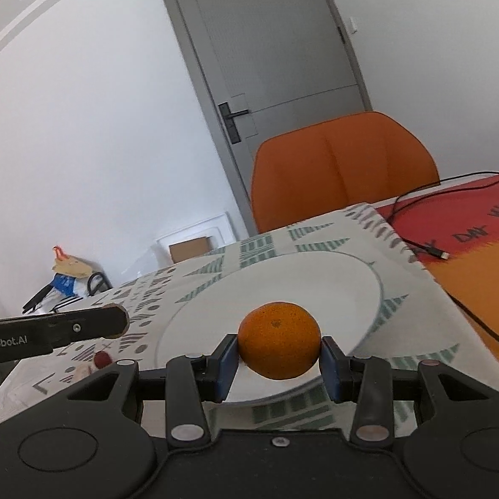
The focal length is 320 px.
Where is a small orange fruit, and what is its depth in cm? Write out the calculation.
Pixel: (279, 337)
Endpoints: (238, 340), (320, 340)
Apparent size = 320 - 238 = 82 px
Real size ≈ 3.2 cm
Depth = focal length · real size / apparent size = 320 · 3.2 / 82 = 12.5 cm
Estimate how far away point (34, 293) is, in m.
1.798
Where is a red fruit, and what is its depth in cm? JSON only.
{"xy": [101, 354], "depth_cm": 31.3}
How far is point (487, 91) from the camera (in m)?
0.568
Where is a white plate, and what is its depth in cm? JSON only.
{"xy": [336, 287], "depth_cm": 28.4}
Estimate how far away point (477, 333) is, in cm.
19.4
